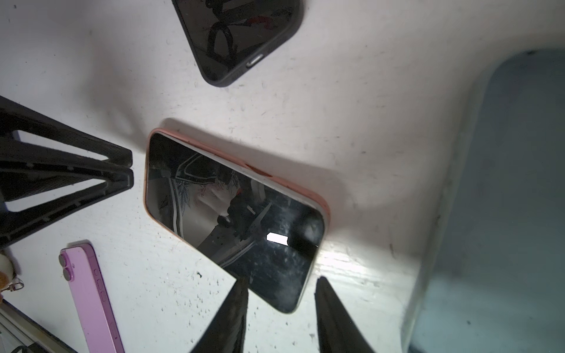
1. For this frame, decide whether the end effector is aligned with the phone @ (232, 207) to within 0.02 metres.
No.
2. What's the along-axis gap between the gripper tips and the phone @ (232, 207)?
About 4 centimetres.
